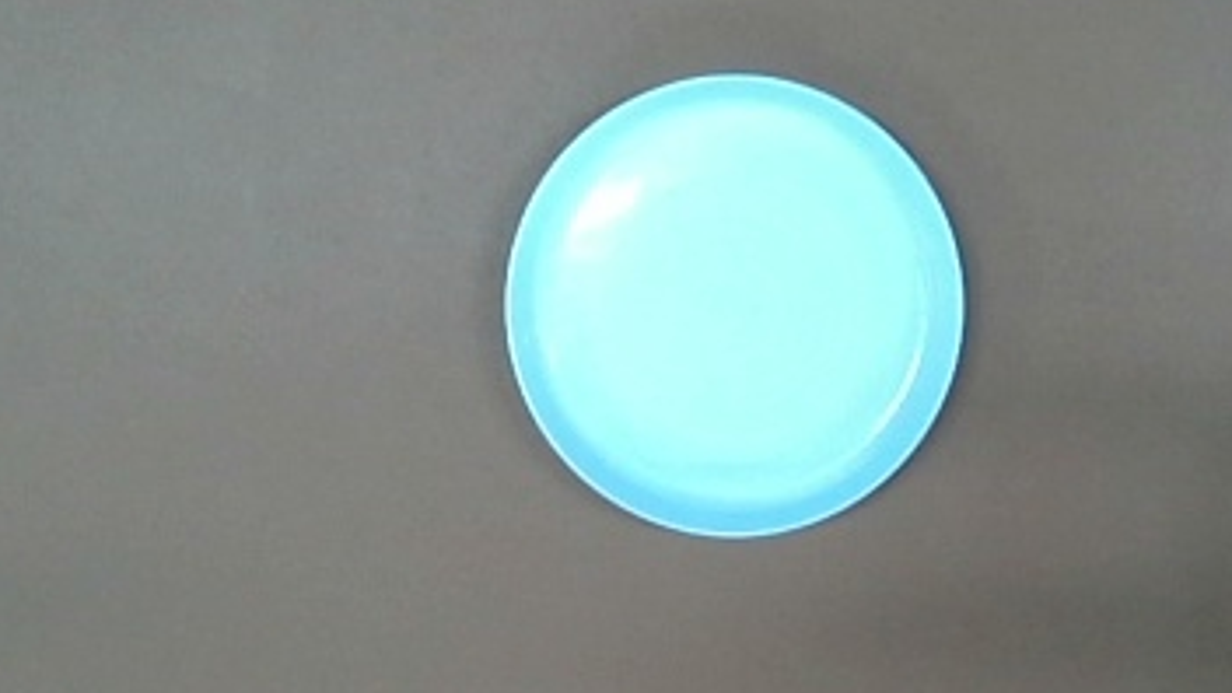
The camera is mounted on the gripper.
The span of the round pale blue plate at pixel (x=733, y=285) from edge to edge is 184 millimeters.
The estimated depth of the round pale blue plate at pixel (x=733, y=285) from the camera is 562 millimeters.
